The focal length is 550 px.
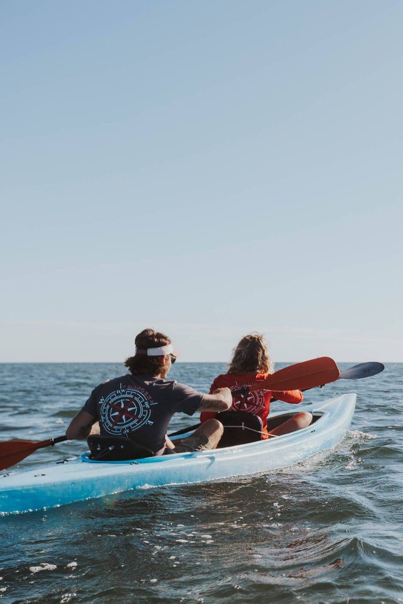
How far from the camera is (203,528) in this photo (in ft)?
12.7

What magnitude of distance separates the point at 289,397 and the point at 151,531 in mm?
2499

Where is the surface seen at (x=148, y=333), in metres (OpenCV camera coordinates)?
(-0.43, 0.26, 4.52)

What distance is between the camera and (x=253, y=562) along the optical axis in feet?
10.6

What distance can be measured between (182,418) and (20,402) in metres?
5.27

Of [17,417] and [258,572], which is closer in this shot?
[258,572]

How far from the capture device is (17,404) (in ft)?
44.3

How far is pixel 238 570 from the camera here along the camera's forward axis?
10.2 ft

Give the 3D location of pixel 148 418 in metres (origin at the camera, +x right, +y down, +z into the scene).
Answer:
(-0.42, 0.93, 4.43)

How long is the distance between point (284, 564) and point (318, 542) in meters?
0.48

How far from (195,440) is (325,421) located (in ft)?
8.18

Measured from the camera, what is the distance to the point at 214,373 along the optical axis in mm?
35188

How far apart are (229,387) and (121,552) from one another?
2.46m

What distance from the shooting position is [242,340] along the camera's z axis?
229 inches

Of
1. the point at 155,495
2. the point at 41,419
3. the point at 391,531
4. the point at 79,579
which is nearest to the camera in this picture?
the point at 79,579

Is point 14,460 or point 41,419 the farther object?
point 41,419

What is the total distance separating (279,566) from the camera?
10.4 feet

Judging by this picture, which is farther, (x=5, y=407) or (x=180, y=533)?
(x=5, y=407)

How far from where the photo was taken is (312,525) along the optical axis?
3938 mm

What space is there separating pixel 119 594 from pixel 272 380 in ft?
10.2

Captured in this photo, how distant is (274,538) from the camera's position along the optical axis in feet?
12.0

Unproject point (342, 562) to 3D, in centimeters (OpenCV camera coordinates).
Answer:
(82, 151, 321)

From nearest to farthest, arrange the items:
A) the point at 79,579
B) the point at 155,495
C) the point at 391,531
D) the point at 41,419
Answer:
the point at 79,579 → the point at 391,531 → the point at 155,495 → the point at 41,419
